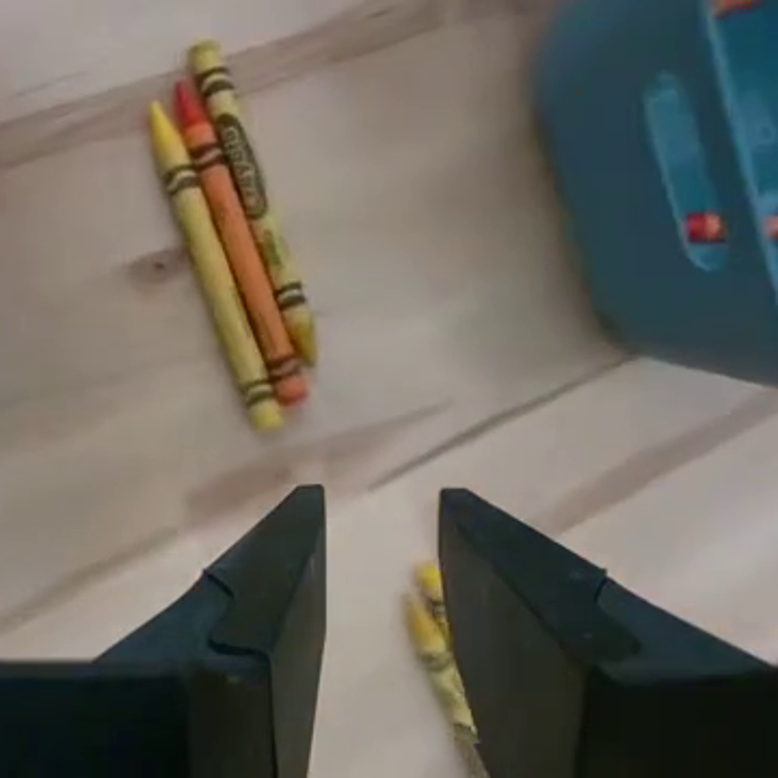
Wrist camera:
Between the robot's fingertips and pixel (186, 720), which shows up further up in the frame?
The robot's fingertips are further up in the frame.
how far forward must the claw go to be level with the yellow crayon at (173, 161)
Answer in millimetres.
Roughly 98 mm.
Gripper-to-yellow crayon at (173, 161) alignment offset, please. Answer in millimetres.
The move is 49 mm to the left and 51 mm up.
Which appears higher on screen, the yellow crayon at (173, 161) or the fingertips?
In the image, the yellow crayon at (173, 161) appears higher than the fingertips.
